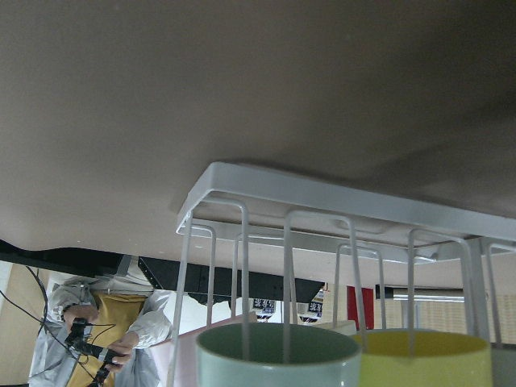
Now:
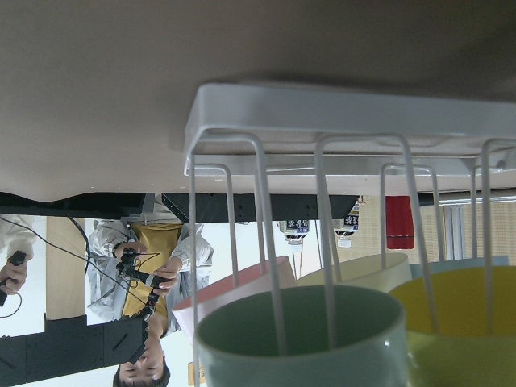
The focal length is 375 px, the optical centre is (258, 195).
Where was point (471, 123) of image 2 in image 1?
[395, 212]
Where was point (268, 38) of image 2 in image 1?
[262, 139]
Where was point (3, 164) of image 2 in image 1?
[19, 205]
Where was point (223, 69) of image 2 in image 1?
[230, 154]
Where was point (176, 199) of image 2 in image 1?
[151, 264]
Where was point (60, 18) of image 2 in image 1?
[144, 112]
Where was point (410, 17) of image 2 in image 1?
[346, 139]
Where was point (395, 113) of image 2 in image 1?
[342, 197]
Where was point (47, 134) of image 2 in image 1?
[78, 183]
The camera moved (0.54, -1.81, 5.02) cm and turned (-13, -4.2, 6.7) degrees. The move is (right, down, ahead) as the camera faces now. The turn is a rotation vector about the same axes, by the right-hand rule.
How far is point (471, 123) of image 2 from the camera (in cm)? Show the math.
Match in image 1: (395, 212)
Lens distortion: small
Without the rotation = (395, 212) rotated by (13, 4.2, -6.7) degrees = (426, 107)
Parallax in x = 426 - 471 = -45 px
Pixels from centre = 426 - 258 = 168 px
Depth = (focal length · move right - pixels from centre · move ahead) / parallax = (375 · 0.54 - 168 · 5.02) / (-45) = (202.5 - 843.36) / (-45) = -640.86 / (-45) = 14.2 cm
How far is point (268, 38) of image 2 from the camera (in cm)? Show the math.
Match in image 1: (262, 139)
Lens distortion: small
Without the rotation = (262, 139) rotated by (13, 4.2, -6.7) degrees = (279, 45)
Parallax in x = 279 - 268 = 11 px
Pixels from centre = 279 - 258 = 21 px
Depth = (focal length · move right - pixels from centre · move ahead) / parallax = (375 · 0.54 - 21 · 5.02) / 11 = (202.5 - 105.42) / 11 = 97.08 / 11 = 8.8 cm
